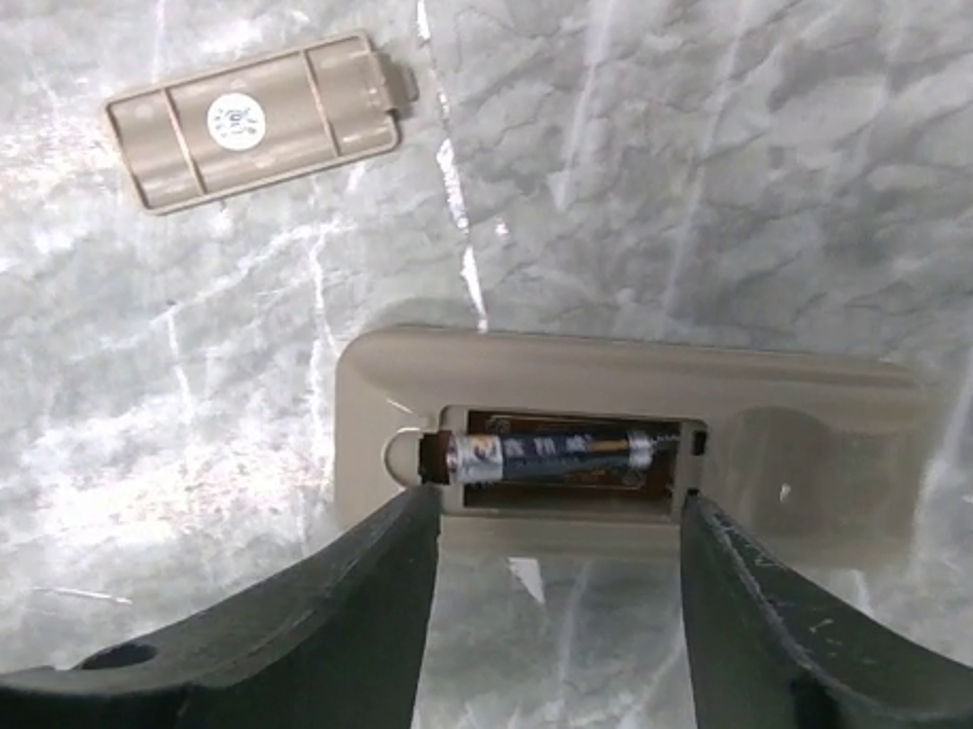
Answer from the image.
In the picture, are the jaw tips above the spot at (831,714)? Yes.
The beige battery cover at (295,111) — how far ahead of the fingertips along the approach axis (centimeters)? Around 7.4 centimeters to go.
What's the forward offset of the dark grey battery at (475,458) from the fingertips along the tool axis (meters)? Around 0.018 meters to go.
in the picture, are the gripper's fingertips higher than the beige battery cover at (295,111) No.
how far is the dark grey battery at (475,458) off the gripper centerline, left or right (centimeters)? Close to 1.8 centimeters to the left.
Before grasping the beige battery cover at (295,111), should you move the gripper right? no
